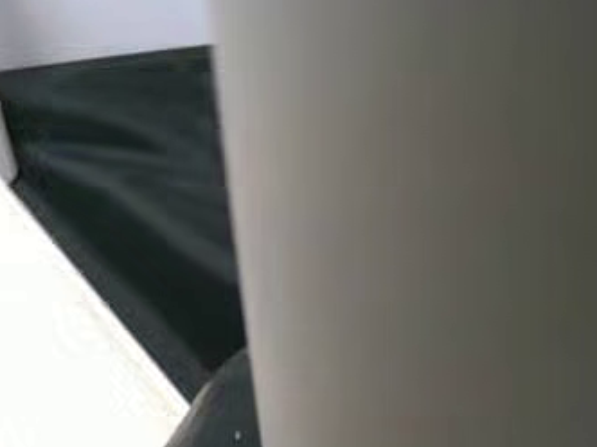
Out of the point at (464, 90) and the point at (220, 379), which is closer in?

the point at (464, 90)

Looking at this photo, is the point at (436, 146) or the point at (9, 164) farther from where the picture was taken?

the point at (9, 164)

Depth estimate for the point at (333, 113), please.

approximately 5.0 cm

